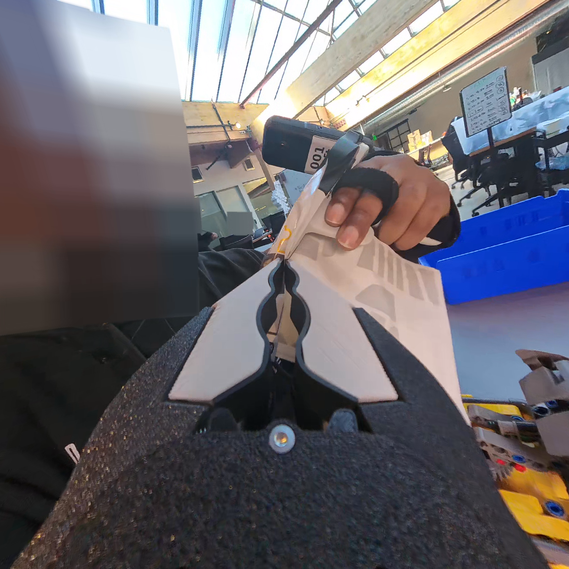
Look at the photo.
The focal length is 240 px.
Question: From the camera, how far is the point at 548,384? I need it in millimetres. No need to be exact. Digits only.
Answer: 129

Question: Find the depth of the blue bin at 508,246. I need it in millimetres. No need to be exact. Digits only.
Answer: 393

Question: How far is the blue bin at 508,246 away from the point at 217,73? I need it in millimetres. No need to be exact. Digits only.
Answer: 6436

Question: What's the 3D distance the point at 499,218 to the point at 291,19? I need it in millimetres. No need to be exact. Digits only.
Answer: 6715

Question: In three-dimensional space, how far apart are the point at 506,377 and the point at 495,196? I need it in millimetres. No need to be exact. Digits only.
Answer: 3317

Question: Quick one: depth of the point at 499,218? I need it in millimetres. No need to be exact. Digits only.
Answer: 546

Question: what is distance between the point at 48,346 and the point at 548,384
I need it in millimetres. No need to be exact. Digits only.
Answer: 411

